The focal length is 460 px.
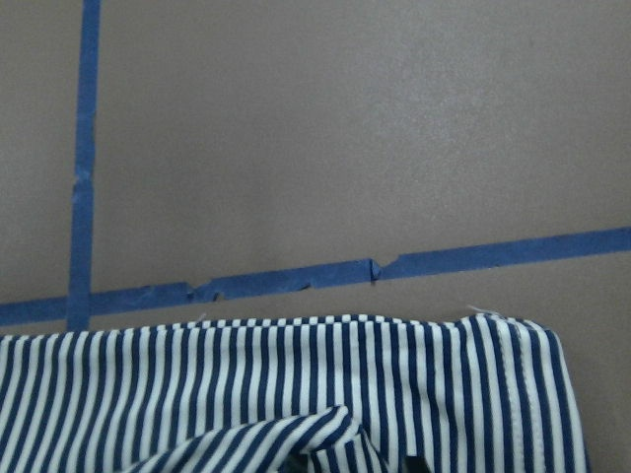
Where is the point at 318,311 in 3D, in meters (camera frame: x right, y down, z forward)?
(0.001, 0.032, 0.188)

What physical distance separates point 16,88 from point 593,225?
11.13 inches

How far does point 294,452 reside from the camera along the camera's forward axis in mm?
158

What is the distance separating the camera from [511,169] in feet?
0.654

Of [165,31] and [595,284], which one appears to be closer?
[595,284]

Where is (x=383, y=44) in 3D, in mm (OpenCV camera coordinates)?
(33, -94, 224)

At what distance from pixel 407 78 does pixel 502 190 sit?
2.75 inches

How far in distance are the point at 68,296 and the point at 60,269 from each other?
0.52 inches

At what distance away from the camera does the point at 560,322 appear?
0.178 metres

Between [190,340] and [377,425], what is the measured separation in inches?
3.15

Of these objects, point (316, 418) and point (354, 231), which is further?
point (354, 231)

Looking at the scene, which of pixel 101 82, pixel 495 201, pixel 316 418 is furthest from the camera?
pixel 101 82

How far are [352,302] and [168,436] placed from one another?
0.087 metres

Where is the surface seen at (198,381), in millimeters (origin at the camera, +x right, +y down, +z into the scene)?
(-47, 58, 180)

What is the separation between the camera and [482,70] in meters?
0.215

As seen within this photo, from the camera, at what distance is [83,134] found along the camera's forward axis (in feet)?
0.731

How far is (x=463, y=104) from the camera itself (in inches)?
8.30

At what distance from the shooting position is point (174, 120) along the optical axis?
22.1cm

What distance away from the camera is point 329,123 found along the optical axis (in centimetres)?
21.4

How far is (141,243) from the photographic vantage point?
0.203 metres

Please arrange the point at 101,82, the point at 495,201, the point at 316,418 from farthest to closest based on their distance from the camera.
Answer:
the point at 101,82, the point at 495,201, the point at 316,418

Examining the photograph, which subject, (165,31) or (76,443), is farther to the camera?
(165,31)

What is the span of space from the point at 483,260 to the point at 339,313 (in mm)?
63
